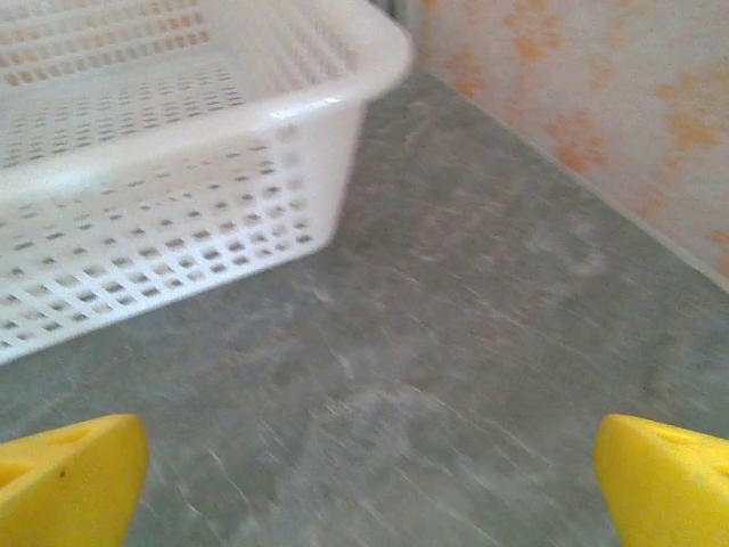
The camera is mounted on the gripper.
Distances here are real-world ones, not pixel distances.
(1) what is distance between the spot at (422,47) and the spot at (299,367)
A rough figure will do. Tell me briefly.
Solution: Around 0.40 metres.
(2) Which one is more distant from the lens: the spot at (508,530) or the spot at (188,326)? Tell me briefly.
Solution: The spot at (188,326) lies farther out.
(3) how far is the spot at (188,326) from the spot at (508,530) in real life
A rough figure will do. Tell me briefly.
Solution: Close to 0.16 metres.
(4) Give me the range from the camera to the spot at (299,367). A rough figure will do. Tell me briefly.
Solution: Looks like 0.19 metres.
